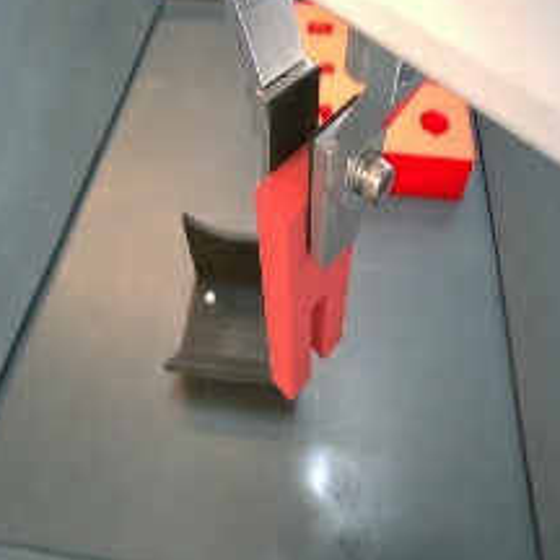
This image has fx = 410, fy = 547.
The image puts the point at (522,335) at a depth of thirty-eight centimetres.
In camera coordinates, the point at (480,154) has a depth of fifty-two centimetres.
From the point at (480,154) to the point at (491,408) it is twenty-six centimetres.
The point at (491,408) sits thirty-seven centimetres from the camera.
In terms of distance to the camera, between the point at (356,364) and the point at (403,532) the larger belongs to the point at (356,364).
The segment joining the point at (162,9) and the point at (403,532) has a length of sixty-eight centimetres.
